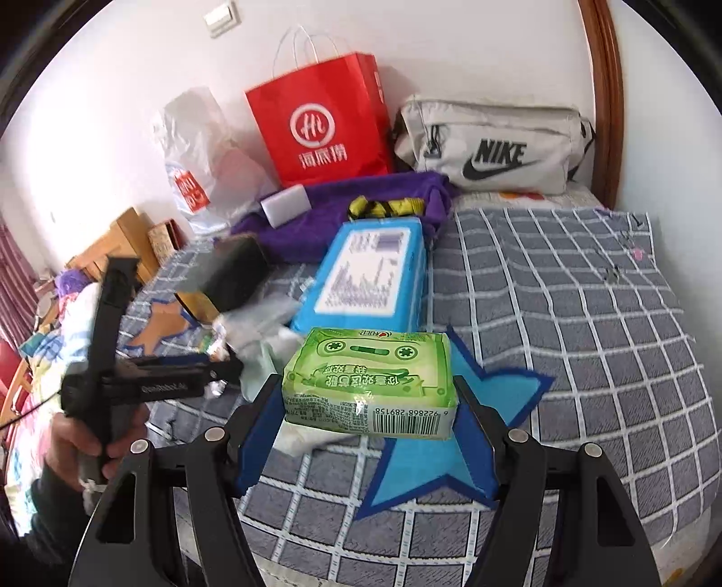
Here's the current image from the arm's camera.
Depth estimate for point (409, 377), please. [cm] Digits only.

10.5

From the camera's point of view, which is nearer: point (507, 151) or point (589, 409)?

point (589, 409)

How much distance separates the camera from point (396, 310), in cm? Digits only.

20.0

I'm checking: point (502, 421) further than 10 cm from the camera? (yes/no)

No.

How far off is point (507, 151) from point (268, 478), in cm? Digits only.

52.6

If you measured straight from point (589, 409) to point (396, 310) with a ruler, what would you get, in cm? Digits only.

17.5

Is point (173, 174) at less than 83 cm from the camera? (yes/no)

Yes.

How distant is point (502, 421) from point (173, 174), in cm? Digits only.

66.0

